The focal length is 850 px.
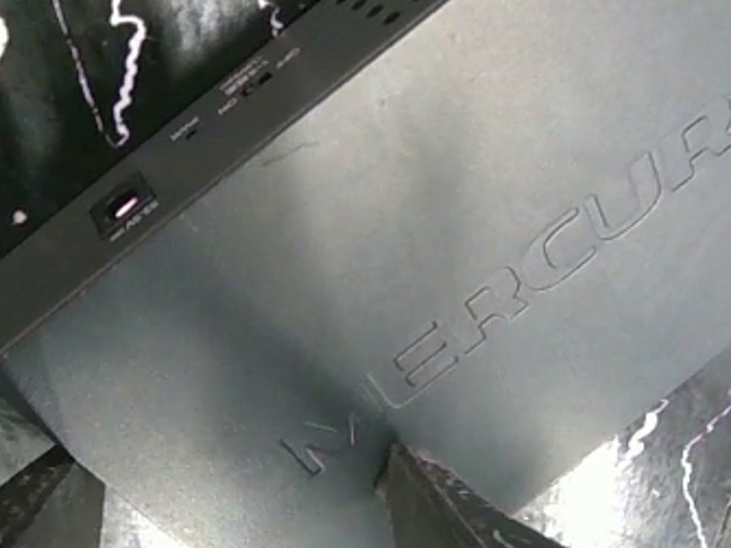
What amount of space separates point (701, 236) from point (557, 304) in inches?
1.15

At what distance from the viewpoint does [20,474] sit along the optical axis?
11.4 centimetres

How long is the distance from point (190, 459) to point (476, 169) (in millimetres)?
62

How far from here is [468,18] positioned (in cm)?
11.7

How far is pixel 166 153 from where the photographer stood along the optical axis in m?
0.123

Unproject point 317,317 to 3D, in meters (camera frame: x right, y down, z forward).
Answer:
(-0.007, 0.007, 0.128)

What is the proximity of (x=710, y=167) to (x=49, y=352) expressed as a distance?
0.359 feet

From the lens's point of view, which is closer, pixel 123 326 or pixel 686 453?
pixel 123 326

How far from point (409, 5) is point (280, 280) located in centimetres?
4.1

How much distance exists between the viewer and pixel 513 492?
16.6cm

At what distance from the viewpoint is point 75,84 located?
0.397ft

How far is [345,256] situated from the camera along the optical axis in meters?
0.125

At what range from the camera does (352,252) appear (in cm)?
12.5

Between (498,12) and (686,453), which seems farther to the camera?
(686,453)

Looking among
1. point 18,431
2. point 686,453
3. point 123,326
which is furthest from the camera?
point 686,453

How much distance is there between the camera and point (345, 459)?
14.3 cm

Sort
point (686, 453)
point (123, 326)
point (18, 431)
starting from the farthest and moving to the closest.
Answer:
1. point (686, 453)
2. point (18, 431)
3. point (123, 326)

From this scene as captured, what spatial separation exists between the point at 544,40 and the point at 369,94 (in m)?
0.026

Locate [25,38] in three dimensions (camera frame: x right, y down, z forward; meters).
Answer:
(-0.047, -0.033, 0.115)

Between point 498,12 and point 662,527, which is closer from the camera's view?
point 498,12

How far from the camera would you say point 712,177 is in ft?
0.492

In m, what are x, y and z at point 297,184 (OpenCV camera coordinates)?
(-0.009, -0.012, 0.117)

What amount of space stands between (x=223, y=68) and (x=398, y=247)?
38 mm
